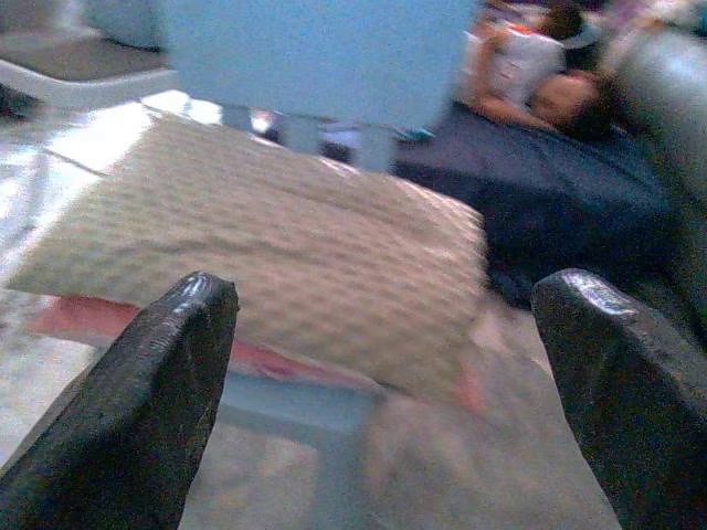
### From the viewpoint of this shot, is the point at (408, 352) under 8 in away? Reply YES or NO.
NO

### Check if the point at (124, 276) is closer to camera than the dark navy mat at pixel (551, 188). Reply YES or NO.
YES

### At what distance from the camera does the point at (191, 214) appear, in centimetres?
roughly 43.7 cm

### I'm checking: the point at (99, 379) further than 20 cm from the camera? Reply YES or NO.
NO

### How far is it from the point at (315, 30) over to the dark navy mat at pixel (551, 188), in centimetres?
roughly 59.8 cm

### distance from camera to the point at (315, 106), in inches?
roughly 21.2 in

